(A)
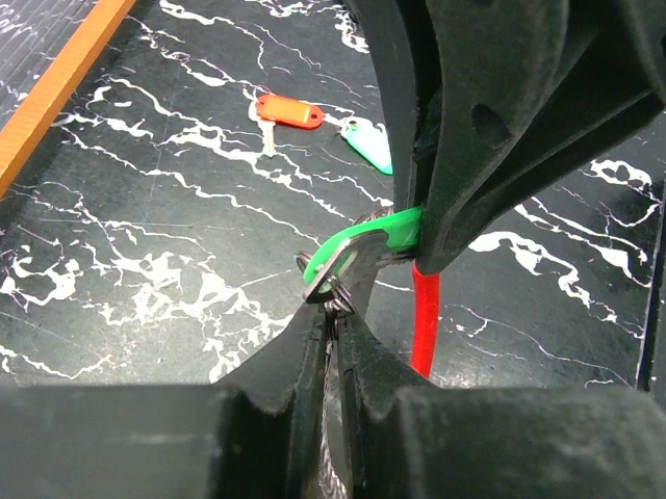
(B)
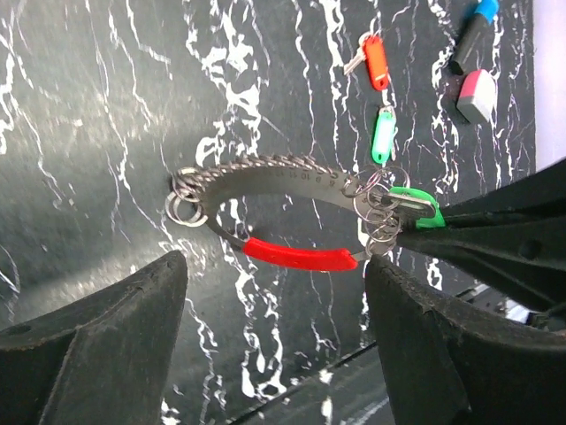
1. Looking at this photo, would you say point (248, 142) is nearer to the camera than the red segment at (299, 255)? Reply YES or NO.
NO
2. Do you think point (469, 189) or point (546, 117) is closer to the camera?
point (469, 189)
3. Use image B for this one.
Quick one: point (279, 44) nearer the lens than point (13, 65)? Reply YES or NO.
NO
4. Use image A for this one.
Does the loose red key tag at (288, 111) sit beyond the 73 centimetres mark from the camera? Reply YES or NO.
NO
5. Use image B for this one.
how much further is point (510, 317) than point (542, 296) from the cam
34.5 centimetres
